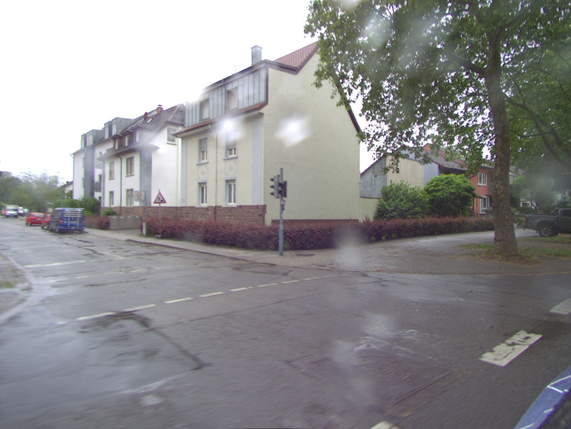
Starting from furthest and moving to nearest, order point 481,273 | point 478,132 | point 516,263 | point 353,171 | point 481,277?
1. point 353,171
2. point 478,132
3. point 516,263
4. point 481,273
5. point 481,277

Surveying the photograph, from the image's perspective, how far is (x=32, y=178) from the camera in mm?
75980

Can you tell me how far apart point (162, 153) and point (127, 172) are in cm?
456

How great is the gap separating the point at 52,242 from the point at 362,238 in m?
16.7

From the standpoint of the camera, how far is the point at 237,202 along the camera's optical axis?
72.2 ft

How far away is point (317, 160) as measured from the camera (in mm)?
23684

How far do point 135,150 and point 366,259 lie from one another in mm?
27649

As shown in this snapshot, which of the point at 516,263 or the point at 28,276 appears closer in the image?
the point at 28,276

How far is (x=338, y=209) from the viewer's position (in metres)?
25.4

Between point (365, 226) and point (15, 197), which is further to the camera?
point (15, 197)

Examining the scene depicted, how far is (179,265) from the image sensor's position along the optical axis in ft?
34.8

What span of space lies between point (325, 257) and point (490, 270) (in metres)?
5.04

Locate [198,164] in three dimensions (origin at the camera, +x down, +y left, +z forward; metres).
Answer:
(-3.44, 6.24, 25.23)

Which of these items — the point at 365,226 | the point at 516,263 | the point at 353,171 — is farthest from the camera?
the point at 353,171

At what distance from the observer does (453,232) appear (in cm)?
2351

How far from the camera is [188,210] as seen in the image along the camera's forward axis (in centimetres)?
2617

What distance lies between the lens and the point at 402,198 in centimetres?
2908

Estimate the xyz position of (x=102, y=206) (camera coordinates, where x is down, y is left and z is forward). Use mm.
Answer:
(-823, 20691, 39289)

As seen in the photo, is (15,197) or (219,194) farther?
(15,197)

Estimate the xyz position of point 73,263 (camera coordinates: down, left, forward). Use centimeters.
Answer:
(150, 677, 1110)

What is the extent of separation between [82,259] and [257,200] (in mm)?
10517

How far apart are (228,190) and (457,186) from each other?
60.0ft

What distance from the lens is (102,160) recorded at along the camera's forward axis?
3938 centimetres
